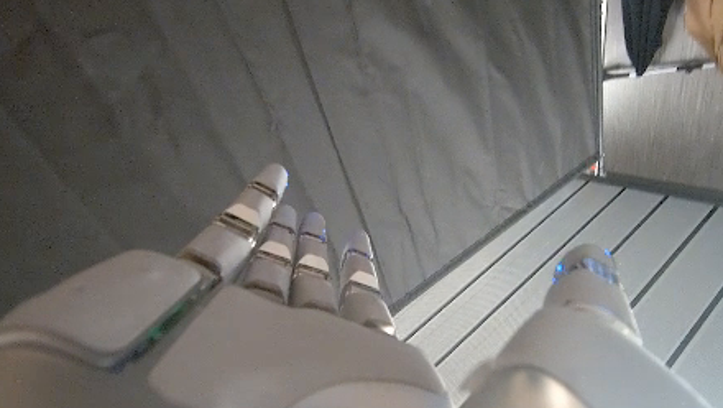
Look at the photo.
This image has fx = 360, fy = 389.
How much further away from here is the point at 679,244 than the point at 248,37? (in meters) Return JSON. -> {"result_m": 0.960}
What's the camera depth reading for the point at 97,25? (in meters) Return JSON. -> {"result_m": 0.453}
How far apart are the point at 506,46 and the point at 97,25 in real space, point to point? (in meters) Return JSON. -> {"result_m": 0.750}
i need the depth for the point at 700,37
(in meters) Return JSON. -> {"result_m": 1.397}
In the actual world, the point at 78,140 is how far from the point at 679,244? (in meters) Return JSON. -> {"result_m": 1.966}
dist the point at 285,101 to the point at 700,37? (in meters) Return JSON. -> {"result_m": 1.620}
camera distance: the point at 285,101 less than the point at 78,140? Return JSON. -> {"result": false}
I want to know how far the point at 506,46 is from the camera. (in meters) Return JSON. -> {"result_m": 0.828}
